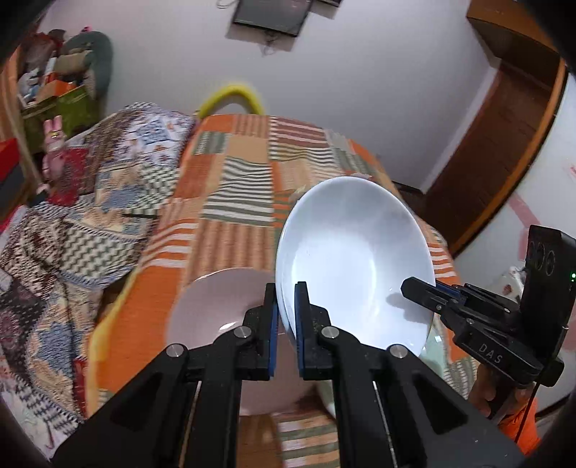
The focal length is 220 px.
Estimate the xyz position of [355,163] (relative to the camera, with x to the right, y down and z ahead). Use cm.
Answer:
(22.0, -22.9, 68.9)

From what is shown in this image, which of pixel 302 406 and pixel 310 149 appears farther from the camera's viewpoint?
pixel 310 149

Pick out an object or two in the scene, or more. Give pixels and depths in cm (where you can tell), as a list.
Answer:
- white plate (354,266): 17.3 cm
- pale pink bowl (230,324)
- wooden door (504,143)
- bedspread (234,201): 39.6 cm

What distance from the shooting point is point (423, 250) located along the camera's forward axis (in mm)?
163

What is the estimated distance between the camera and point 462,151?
5.398ft

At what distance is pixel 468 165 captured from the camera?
1.594m

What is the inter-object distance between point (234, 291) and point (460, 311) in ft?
0.714

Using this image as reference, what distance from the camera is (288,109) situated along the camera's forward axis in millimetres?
1358

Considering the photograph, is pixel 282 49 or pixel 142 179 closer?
pixel 142 179

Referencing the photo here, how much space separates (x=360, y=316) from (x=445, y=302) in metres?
0.071

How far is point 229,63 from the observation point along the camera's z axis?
3.356 ft

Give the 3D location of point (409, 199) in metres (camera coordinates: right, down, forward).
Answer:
(1.295, -0.357, 2.112)

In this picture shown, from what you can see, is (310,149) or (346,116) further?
(346,116)

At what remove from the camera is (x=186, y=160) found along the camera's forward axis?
21.06 inches

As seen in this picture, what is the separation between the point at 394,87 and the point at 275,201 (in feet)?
5.269

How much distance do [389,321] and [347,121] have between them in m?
1.670

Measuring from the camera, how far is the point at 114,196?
17.14 inches

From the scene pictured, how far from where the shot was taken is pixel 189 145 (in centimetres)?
57.8
